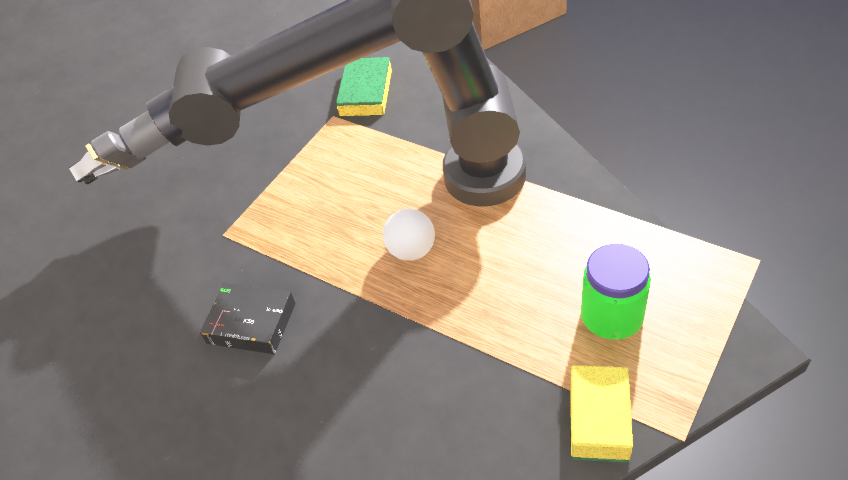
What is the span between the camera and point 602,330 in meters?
0.900

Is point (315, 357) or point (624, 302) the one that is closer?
point (624, 302)

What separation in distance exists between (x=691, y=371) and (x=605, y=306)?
0.125 m

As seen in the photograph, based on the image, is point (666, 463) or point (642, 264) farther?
point (666, 463)

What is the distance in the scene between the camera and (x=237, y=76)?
3.161 ft

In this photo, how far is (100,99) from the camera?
1.323 meters

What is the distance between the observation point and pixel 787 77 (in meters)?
2.211

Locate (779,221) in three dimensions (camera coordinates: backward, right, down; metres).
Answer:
(-1.893, 0.858, -0.045)

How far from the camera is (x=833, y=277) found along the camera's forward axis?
5.824 ft

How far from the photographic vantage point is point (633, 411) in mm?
854

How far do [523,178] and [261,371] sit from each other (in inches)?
16.90

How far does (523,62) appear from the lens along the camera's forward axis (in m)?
2.386

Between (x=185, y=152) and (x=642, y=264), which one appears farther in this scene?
(x=185, y=152)

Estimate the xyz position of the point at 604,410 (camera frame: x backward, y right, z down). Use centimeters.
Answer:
(-81.8, 18.8, 17.8)

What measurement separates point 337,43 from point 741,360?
1.907 feet

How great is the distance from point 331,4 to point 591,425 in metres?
0.938

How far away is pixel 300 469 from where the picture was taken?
0.857 m
